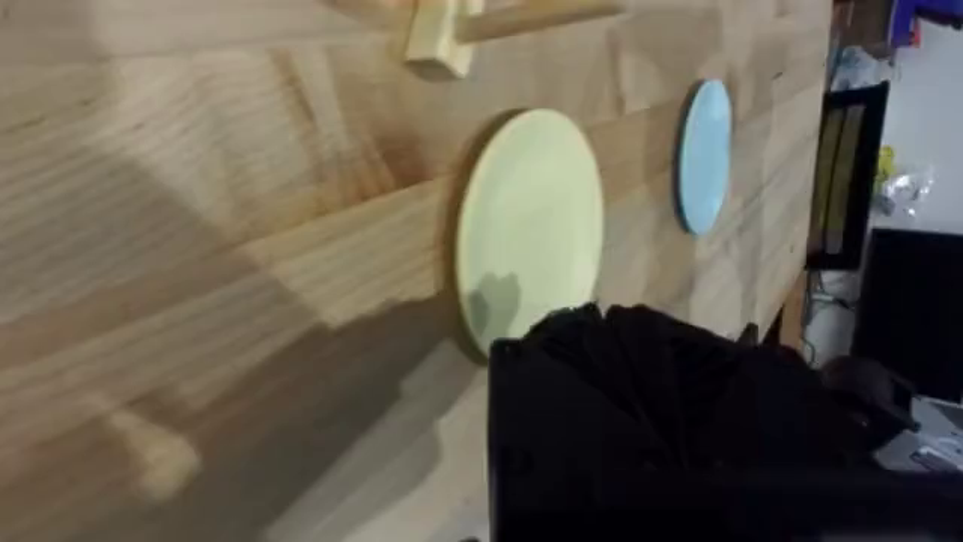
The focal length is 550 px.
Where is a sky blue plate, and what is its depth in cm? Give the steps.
Location: (704, 155)
Edge pixels: (701, 80), (701, 234)
Span in the image = 234 - 80 = 154 px
Actual span ≈ 11.4 cm
Depth = focal length × actual span / span in the image = 550 × 11.4 / 154 = 40.7 cm
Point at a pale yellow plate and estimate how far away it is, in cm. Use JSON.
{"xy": [530, 226], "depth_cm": 24.3}
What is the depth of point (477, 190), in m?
0.20
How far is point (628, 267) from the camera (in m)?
0.34
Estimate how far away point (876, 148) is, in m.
1.19
